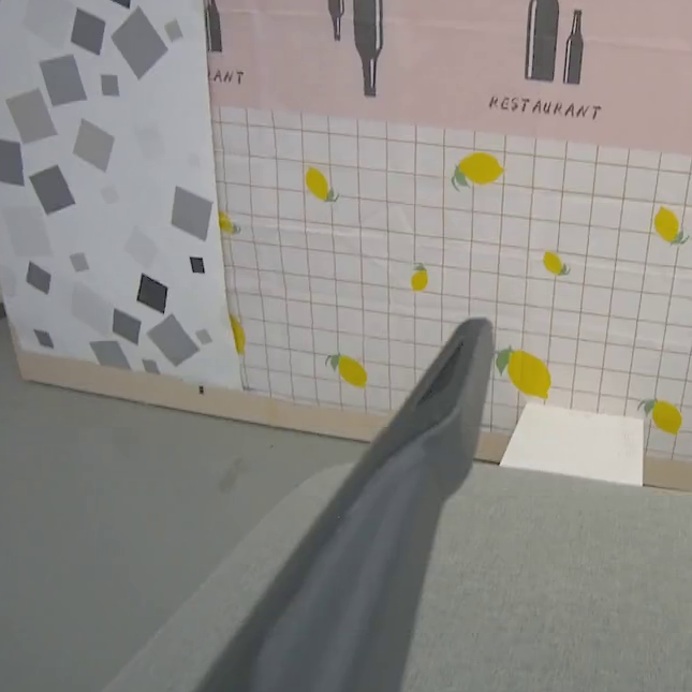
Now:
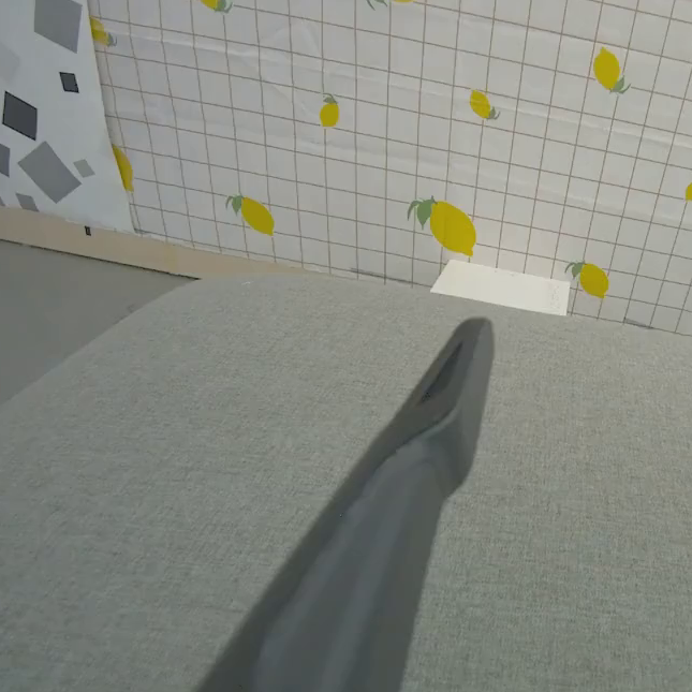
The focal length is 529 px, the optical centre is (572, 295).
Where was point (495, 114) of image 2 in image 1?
[566, 270]
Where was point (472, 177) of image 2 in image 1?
[546, 327]
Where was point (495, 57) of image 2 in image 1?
[565, 222]
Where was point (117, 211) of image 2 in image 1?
[229, 372]
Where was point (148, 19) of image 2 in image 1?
[268, 211]
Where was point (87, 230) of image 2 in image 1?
[201, 389]
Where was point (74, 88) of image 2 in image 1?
[201, 269]
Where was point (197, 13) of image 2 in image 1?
[309, 203]
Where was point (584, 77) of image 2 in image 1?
[645, 233]
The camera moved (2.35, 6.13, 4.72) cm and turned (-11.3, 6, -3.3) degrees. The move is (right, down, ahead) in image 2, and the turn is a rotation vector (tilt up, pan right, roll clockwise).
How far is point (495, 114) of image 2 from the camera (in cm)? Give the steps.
Same point in image 1: (566, 270)
Lens distortion: small
With the camera's turn undone = (566, 270) rotated by (11.3, -6, 3.3) degrees = (514, 161)
Parallax in y = 161 - 114 = 47 px
Pixels from centre = 161 - 295 = -134 px
Depth = (focal length * move down - pixels from centre * move ahead) / parallax = (529 * 6.13 - (-134) * 4.72) / 47 = (3242.77 - (-632.48)) / 47 = 3875.25 / 47 = 82.5 cm
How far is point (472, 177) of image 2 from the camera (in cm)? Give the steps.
Same point in image 1: (546, 327)
Lens distortion: small
With the camera's turn undone = (546, 327) rotated by (11.3, -6, 3.3) degrees = (491, 219)
Parallax in y = 219 - 177 = 42 px
Pixels from centre = 219 - 295 = -76 px
Depth = (focal length * move down - pixels from centre * move ahead) / parallax = (529 * 6.13 - (-76) * 4.72) / 42 = (3242.77 - (-358.72)) / 42 = 3601.49 / 42 = 85.7 cm
